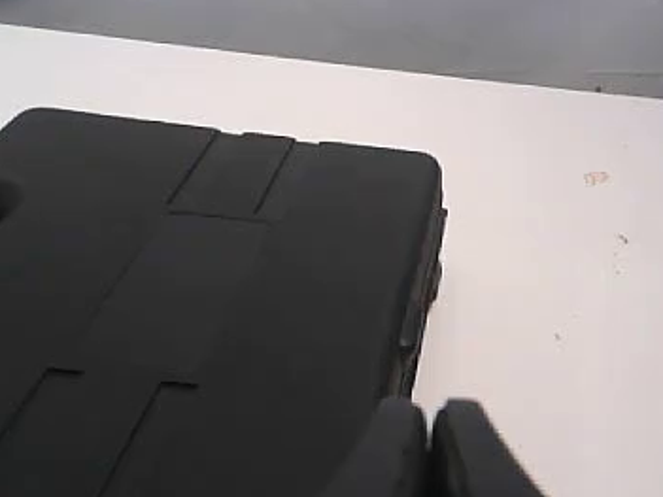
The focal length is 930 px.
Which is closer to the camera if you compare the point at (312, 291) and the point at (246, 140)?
Should be the point at (312, 291).
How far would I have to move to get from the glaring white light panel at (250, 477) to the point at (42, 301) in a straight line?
I don't see any glaring white light panel in this image.
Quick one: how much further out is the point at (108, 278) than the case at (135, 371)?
I'd say 0.047 meters.
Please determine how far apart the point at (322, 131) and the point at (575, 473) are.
About 0.311 meters, straight-line.
